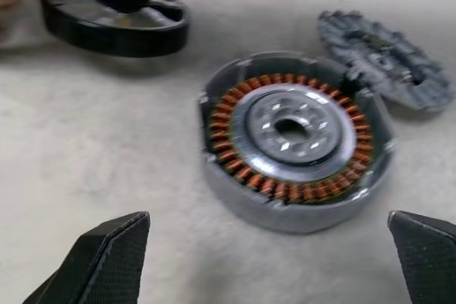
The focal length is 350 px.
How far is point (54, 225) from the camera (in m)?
0.149
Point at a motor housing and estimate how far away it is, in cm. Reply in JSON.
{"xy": [295, 152], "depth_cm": 15.0}
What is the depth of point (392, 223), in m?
0.102
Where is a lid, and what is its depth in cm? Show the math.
Location: (384, 59)
Edge pixels: (323, 12), (446, 106)
Span in pixels = sqrt((446 - 323)^2 + (106 - 12)^2) = 155 px
Actual span: about 8.8 cm
Depth = focal length * actual span / span in pixels = 350 * 8.8 / 155 = 19.9 cm
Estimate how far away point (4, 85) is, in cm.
18.8
